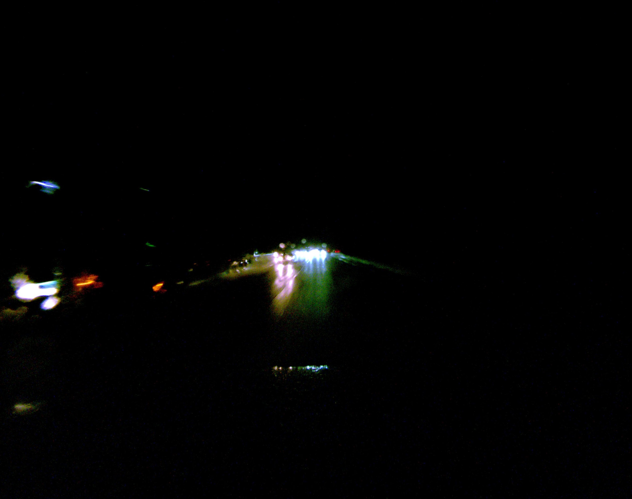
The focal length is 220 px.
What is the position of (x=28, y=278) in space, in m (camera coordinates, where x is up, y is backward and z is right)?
(-0.63, -5.20, -6.75)

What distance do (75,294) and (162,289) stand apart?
302 cm

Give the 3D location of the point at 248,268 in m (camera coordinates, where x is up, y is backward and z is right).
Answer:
(-1.40, -19.03, -5.89)

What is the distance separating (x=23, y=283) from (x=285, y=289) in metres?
7.07

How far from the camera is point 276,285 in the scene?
426 inches

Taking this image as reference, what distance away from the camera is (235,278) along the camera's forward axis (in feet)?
46.9

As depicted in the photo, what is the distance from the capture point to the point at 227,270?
1499 centimetres

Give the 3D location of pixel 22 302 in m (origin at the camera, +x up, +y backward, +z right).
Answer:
(-1.15, -5.11, -6.78)

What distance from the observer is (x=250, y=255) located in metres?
19.6

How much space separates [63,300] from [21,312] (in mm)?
935

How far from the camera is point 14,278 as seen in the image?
5.47 metres

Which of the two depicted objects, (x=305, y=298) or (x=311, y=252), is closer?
(x=305, y=298)

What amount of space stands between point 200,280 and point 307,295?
705 cm

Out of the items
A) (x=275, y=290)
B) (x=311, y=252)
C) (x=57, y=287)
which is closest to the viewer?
(x=57, y=287)

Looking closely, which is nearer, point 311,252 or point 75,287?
point 75,287

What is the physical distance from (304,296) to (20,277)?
729 centimetres

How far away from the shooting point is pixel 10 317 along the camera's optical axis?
5157 mm

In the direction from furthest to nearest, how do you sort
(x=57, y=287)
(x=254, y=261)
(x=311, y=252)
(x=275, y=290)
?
1. (x=311, y=252)
2. (x=254, y=261)
3. (x=275, y=290)
4. (x=57, y=287)

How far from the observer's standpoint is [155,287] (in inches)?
324

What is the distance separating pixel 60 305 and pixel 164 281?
346cm

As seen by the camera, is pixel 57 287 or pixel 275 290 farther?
pixel 275 290

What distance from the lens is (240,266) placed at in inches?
689

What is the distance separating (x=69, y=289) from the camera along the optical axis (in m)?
5.48
